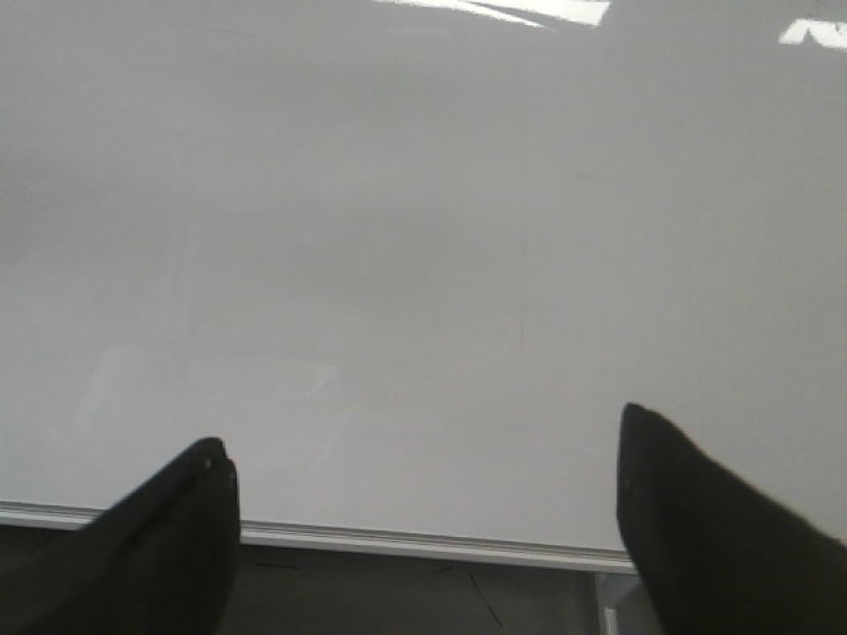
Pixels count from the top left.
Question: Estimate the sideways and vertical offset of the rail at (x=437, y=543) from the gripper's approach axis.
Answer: right: 0.007 meters, down: 0.235 meters

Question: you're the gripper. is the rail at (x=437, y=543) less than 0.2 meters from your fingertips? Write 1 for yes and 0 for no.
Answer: 0

